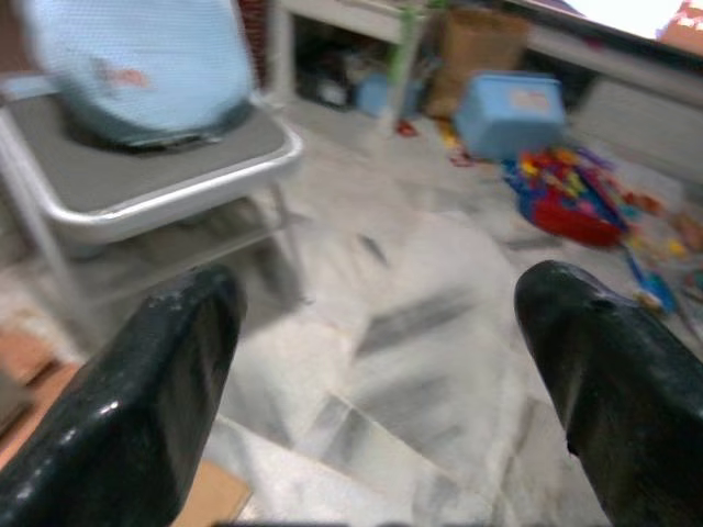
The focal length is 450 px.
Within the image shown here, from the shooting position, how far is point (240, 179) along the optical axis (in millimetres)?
686

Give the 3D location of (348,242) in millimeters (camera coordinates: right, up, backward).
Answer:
(-15, 54, -1194)

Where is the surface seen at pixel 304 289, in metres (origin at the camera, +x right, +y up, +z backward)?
(-0.117, -0.063, -1.051)

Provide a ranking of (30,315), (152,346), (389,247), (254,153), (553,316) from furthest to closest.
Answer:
1. (389,247)
2. (30,315)
3. (254,153)
4. (553,316)
5. (152,346)

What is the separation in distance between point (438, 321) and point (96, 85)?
32.00 inches

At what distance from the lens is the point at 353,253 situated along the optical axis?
46.12 inches

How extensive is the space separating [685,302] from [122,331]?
1.525 meters

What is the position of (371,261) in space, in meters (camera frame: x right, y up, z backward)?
(0.045, 0.001, -1.161)

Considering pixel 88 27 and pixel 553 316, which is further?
pixel 88 27

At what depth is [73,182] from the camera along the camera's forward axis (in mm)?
615

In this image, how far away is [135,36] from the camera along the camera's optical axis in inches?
25.65

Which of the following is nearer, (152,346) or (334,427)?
(152,346)

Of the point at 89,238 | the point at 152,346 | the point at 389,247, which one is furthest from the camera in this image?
the point at 389,247

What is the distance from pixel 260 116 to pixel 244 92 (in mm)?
48

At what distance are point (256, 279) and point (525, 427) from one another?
67.1cm

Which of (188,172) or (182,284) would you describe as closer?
(182,284)

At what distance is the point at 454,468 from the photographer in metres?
0.845

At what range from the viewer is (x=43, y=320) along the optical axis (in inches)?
34.89

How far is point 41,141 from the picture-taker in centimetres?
66.4

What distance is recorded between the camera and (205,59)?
71.9 cm

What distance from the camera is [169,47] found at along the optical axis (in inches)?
26.80

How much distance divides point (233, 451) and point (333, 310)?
0.370m

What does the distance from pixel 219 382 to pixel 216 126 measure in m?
0.720
